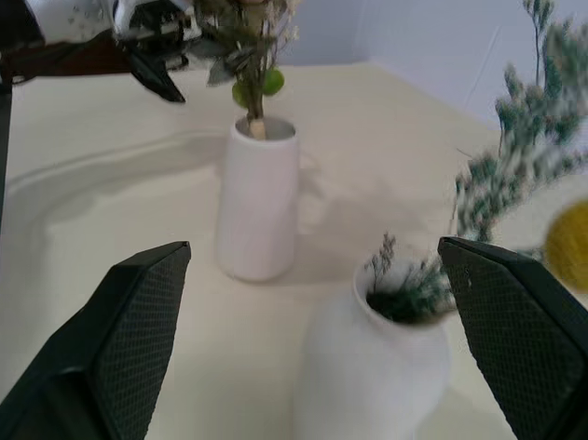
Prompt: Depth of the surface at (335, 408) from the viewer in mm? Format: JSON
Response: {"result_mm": 185}

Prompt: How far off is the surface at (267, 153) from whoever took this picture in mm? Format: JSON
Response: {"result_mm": 267}

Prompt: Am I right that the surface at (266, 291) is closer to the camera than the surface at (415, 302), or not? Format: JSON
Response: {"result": false}

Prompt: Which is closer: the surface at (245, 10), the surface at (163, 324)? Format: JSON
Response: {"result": "surface at (163, 324)"}

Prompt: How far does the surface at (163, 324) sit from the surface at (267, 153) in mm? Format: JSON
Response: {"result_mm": 199}

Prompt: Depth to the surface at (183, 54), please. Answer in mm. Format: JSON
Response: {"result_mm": 326}

